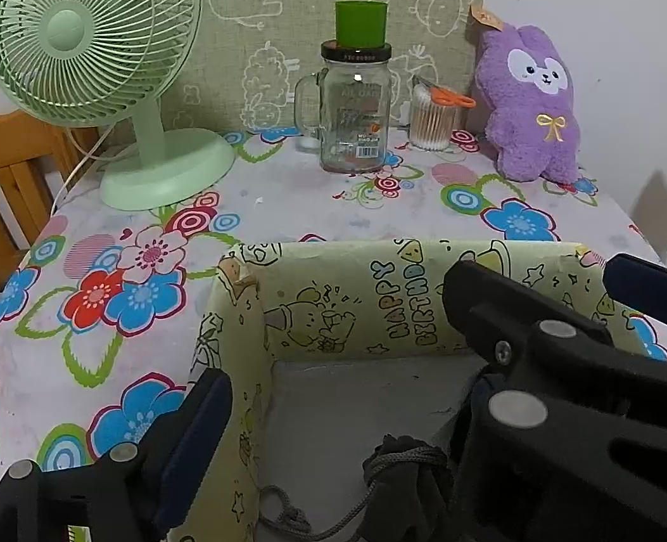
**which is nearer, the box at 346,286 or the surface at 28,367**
The box at 346,286

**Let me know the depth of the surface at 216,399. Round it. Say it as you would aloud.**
Four inches

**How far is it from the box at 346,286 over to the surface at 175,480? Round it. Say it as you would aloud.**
Five inches

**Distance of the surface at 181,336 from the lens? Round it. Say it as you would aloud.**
Ten inches

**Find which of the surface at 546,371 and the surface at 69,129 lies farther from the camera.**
The surface at 69,129

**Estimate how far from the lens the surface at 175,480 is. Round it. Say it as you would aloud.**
Three inches

